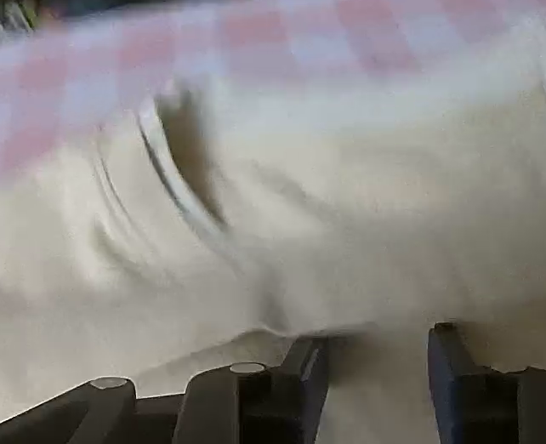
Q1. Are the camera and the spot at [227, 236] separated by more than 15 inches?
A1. No

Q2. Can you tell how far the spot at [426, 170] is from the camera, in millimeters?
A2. 224 millimeters

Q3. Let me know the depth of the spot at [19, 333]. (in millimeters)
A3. 197 millimeters

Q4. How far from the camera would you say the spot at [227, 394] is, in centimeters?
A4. 9.6 centimeters

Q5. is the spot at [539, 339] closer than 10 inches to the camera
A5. Yes

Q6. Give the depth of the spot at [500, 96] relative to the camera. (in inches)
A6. 9.3 inches

